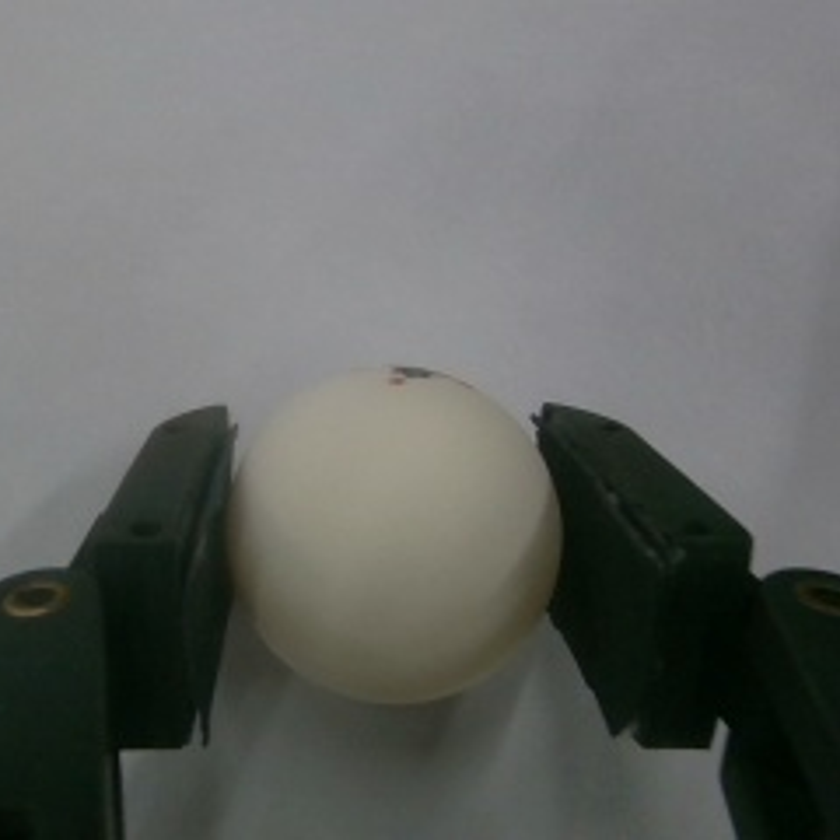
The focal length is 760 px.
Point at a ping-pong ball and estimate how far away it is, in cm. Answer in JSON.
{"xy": [393, 516], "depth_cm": 6.8}
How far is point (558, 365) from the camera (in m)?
0.139
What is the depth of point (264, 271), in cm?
14.3
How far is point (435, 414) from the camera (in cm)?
7.3
